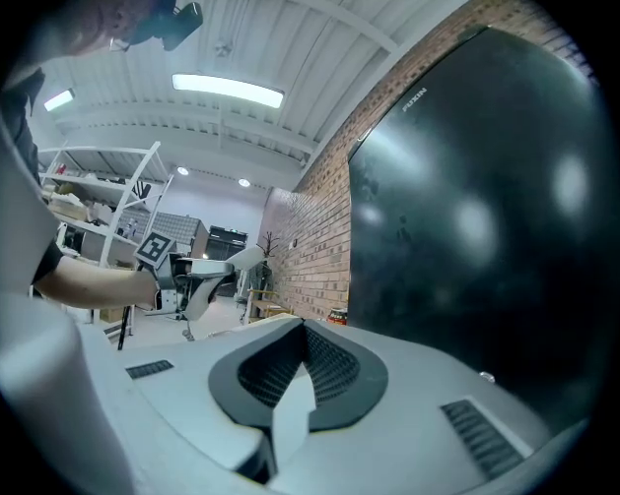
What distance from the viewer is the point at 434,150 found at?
0.124 meters

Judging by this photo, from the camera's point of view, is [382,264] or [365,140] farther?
[365,140]

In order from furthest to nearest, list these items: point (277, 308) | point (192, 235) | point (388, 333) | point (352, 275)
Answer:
point (192, 235) > point (277, 308) > point (352, 275) > point (388, 333)

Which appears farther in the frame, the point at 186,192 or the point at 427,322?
the point at 186,192

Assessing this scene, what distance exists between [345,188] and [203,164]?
7.833 feet

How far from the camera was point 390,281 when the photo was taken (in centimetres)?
16.7

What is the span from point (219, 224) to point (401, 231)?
582.4 centimetres

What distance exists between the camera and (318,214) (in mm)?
1330

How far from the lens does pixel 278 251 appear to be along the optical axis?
7.927ft

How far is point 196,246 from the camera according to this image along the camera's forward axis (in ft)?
7.720

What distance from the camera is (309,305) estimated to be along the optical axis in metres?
1.154

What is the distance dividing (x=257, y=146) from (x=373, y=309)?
260.5 cm

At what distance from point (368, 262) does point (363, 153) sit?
0.227 metres

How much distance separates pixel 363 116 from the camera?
0.927 m

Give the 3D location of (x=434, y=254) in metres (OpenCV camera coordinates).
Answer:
(0.122, 0.007, 0.121)

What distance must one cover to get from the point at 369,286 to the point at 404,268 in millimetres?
63

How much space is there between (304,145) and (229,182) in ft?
15.083

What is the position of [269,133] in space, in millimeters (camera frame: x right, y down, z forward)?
(-526, -1493, 1623)

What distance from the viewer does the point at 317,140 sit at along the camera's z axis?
187.3 centimetres

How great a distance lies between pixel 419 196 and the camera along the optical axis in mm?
144

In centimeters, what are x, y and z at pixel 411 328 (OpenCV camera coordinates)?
(10.6, 8.4, 12.6)

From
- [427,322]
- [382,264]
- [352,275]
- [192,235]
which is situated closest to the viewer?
[427,322]

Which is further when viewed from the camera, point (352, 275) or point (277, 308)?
point (277, 308)
